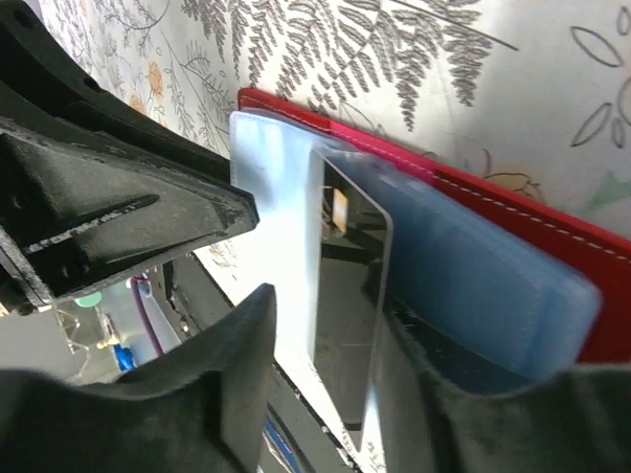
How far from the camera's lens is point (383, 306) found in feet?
0.398

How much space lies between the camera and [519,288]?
0.287 ft

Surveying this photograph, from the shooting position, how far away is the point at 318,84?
0.145 metres

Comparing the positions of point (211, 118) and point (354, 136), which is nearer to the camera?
point (354, 136)

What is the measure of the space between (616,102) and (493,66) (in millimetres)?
26

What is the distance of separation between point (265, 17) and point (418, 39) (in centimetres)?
6.9

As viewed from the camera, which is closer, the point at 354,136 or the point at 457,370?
the point at 457,370

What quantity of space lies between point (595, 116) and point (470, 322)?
0.159 ft

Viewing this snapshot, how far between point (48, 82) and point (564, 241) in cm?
17.9

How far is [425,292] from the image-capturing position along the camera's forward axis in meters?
0.112

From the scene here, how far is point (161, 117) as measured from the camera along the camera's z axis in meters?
0.269

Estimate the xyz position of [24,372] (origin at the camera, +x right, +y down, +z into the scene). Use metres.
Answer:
(-0.022, 0.010, 0.035)

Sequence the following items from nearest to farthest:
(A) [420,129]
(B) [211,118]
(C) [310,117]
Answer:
(A) [420,129] < (C) [310,117] < (B) [211,118]

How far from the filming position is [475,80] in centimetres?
10.1

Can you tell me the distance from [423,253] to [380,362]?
0.032 m

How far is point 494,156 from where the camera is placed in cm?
10.3

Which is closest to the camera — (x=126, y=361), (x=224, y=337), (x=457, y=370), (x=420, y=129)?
(x=457, y=370)

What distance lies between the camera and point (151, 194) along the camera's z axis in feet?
0.536

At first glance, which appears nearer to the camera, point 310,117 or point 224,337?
point 224,337

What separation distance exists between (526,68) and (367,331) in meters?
0.076

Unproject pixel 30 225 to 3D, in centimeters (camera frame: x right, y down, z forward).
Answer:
(-10.0, -0.4, 16.0)

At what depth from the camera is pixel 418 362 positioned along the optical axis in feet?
0.266

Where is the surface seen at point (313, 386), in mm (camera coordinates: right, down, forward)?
(-1, 72, 217)
